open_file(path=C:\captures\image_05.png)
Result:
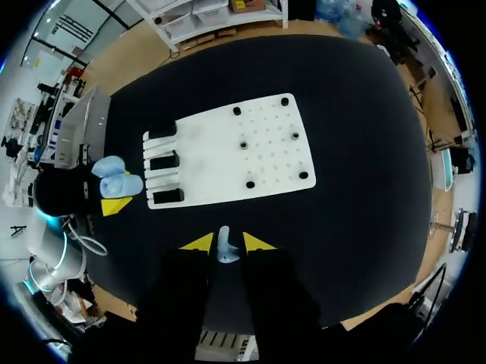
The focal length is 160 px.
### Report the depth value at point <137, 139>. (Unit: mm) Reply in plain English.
Depth: 303 mm.

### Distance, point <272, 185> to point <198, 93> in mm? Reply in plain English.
Close to 217 mm.

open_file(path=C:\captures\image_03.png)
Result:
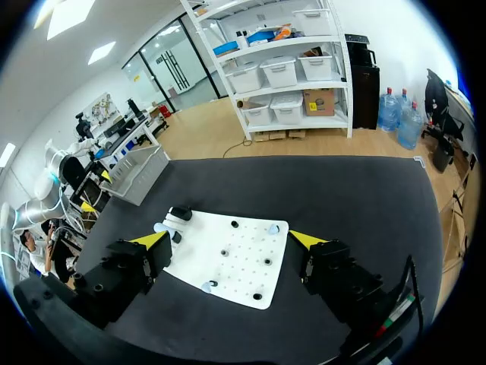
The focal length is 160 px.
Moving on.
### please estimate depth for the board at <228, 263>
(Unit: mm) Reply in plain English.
254 mm.

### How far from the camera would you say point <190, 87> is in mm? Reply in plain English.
Close to 3422 mm.

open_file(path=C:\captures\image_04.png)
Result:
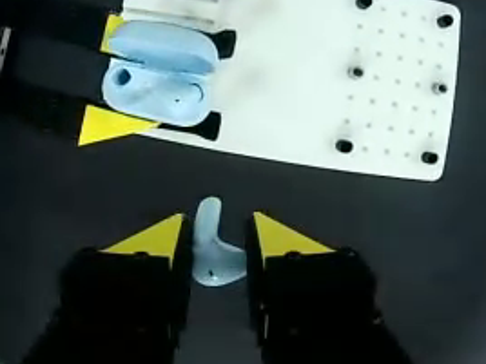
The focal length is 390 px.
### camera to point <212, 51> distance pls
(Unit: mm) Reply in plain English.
151 mm or so.

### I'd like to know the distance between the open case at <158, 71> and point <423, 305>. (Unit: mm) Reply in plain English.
I get 333 mm.

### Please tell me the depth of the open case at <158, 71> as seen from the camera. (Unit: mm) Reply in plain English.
Roughly 158 mm from the viewpoint.

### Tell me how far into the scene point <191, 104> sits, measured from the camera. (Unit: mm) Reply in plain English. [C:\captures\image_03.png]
Around 3823 mm.

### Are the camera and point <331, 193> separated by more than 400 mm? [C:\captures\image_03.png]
No.

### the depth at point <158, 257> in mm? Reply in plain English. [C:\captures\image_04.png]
I'd estimate 88 mm.

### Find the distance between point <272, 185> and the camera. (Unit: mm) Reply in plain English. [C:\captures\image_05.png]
About 233 mm from the camera.

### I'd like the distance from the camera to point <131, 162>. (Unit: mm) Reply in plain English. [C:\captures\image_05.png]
That's 303 mm.

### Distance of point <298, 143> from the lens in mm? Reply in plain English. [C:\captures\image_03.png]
Around 1500 mm.

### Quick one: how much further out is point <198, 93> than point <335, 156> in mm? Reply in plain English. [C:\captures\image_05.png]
Point <198, 93> is farther by 56 mm.

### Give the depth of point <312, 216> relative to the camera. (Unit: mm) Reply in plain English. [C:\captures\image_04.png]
Roughly 322 mm.

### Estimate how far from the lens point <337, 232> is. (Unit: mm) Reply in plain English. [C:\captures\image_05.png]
The camera is 212 mm from point <337, 232>.

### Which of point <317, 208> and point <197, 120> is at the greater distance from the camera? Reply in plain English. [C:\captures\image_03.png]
That would be point <197, 120>.

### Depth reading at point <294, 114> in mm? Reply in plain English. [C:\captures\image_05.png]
229 mm from the camera.

